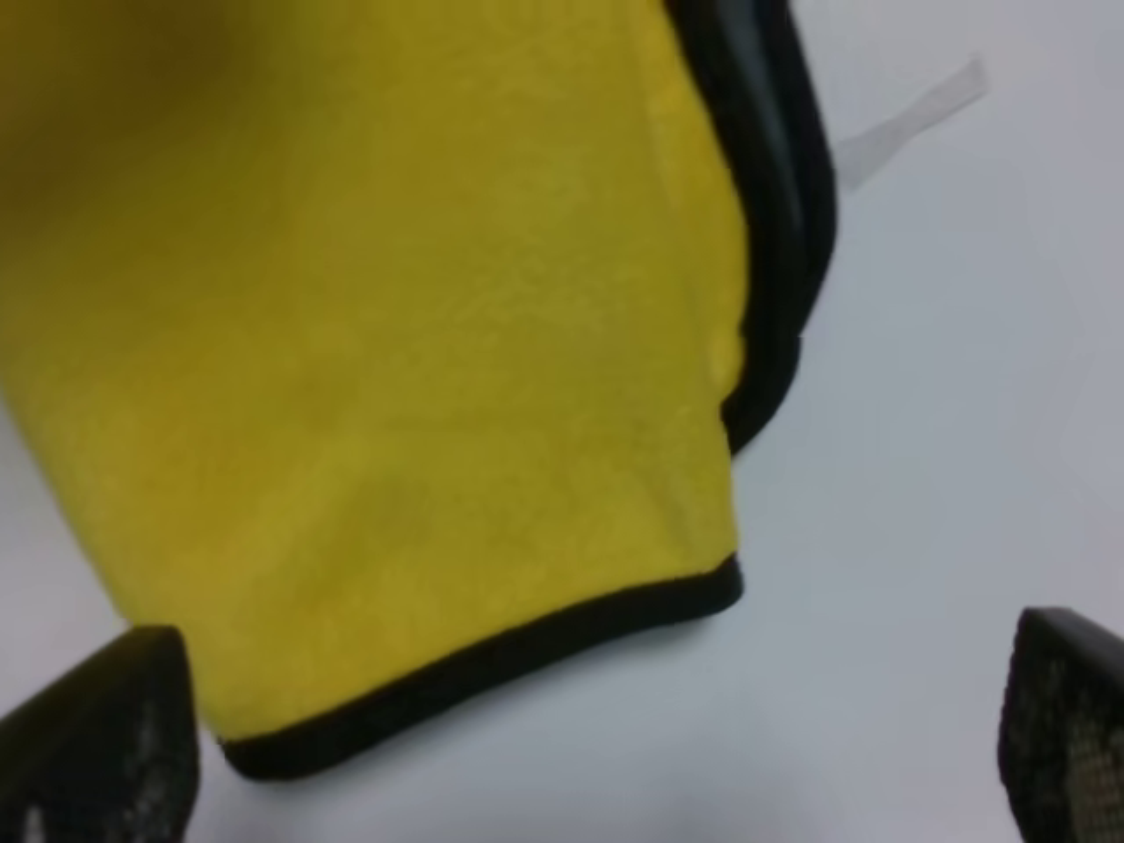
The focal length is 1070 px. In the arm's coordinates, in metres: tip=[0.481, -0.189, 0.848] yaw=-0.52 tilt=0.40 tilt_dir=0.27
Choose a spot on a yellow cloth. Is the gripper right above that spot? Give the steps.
Yellow cloth: pixel (373, 280)
Where the gripper would land: (425, 520)
Gap right in the image ≈ -0.010 m
Gap up in the image ≈ 0.046 m
Image right, in the arm's axes = (cos(yaw), sin(yaw)) = (cos(-0.52), sin(-0.52)) = (0.868, -0.497)
Image up, in the arm's axes = (-sin(yaw), cos(yaw)) = (0.497, 0.868)
Move = gap right × image right + gap up × image up = -0.010 × (0.868, -0.497) + 0.046 × (0.497, 0.868) = (0.014, 0.045) m
Goal = tip + move = (0.481, -0.189) + (0.014, 0.045) = (0.495, -0.144) m
Distance to move = √(0.014² + 0.045²) = 0.047 m
Lined up (within 0.02 m)? 0.047 ≥ 0.02, so no
